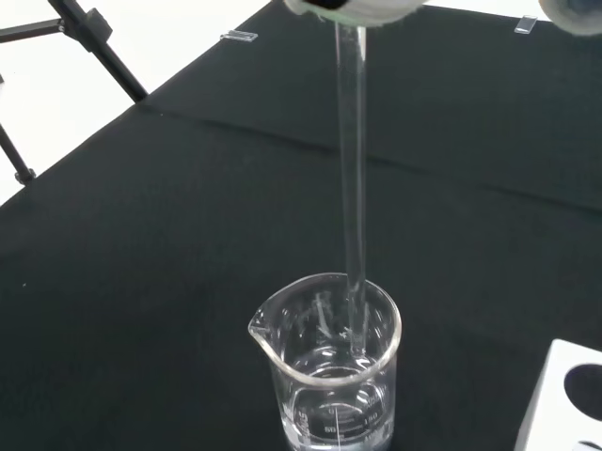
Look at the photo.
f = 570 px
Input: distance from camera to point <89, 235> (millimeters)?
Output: Depth: 484 millimeters.
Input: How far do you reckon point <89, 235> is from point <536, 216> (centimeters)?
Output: Around 36.4 centimeters, point to point.
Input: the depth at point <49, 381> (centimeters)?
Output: Point <49, 381> sits about 37.9 centimeters away.
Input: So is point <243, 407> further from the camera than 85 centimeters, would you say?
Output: no
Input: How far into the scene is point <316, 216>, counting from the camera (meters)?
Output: Roughly 0.478 meters.
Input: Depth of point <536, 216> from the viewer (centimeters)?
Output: It's about 45.7 centimeters away.
